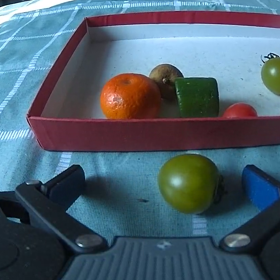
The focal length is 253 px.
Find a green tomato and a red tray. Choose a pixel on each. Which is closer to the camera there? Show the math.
Green tomato: at (188, 184), depth ≈ 12.2 cm
Red tray: at (205, 130), depth ≈ 15.4 cm
Compare the depths: 12.2 < 15.4
Closer to the camera: green tomato
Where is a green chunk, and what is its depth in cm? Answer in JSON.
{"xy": [198, 98], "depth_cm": 17.5}
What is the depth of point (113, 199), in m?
0.14
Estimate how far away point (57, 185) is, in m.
0.11
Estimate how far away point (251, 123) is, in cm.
15.1
